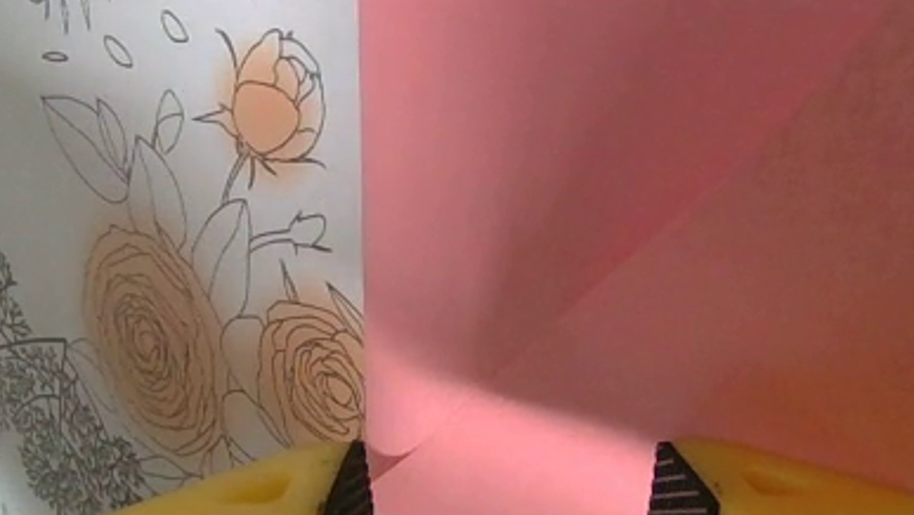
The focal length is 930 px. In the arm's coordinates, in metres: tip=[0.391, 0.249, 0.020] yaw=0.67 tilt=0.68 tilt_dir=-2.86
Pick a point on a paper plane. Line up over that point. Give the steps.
Paper plane: at (693, 201)
Spot straight below the gripper: (559, 451)
Offset right in the image ≈ 0.016 m
Offset up in the image ≈ 0.030 m
Image right, in the arm's axes = (cos(yaw), sin(yaw)) = (cos(0.67), sin(0.67)) = (0.784, 0.621)
Image up, in the arm's axes = (-sin(yaw), cos(yaw)) = (-0.621, 0.784)
Move = offset right × image right + offset up × image up = 0.016 × (0.784, 0.621) + 0.030 × (-0.621, 0.784) = (-0.006, 0.033) m
New position = tip + move = (0.391, 0.249) + (-0.006, 0.033) = (0.385, 0.282) m
Distance to move = √((-0.006)² + 0.033²) = 0.034 m
Already lined up (within 0.02 m)? 0.034 ≥ 0.02, so no
